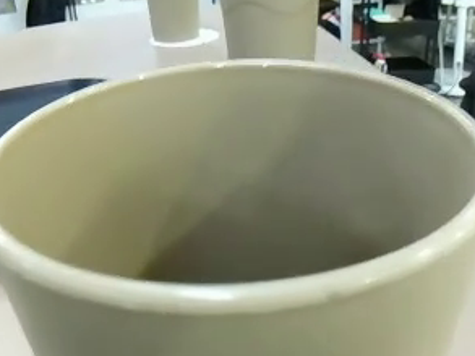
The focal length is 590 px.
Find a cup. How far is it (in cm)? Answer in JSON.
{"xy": [242, 203], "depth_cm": 12.9}
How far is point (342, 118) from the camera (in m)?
0.114
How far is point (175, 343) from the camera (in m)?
0.062
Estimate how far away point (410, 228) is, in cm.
10.8
